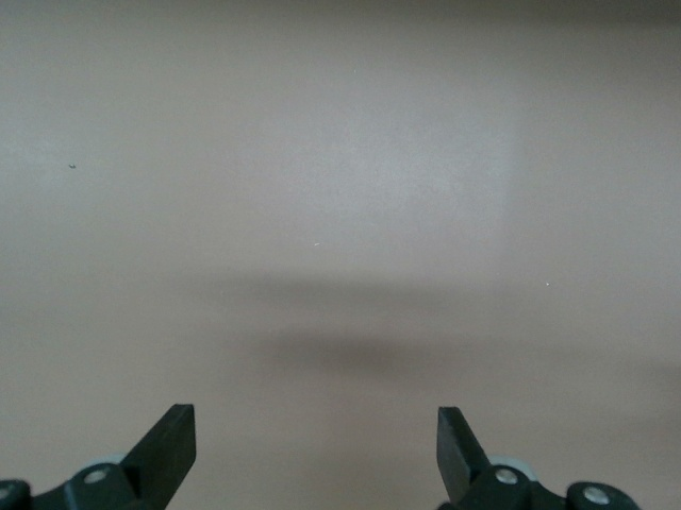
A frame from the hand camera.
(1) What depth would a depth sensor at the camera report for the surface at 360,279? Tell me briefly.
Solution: Maybe 48.7 centimeters.
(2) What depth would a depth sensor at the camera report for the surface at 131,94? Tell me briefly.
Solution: Maybe 47.9 centimeters.
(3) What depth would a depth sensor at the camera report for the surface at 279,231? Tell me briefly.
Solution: Maybe 48.6 centimeters.
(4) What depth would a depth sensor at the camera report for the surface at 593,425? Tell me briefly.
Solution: Maybe 49.0 centimeters.
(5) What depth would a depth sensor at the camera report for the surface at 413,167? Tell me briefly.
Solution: Maybe 47.0 centimeters.
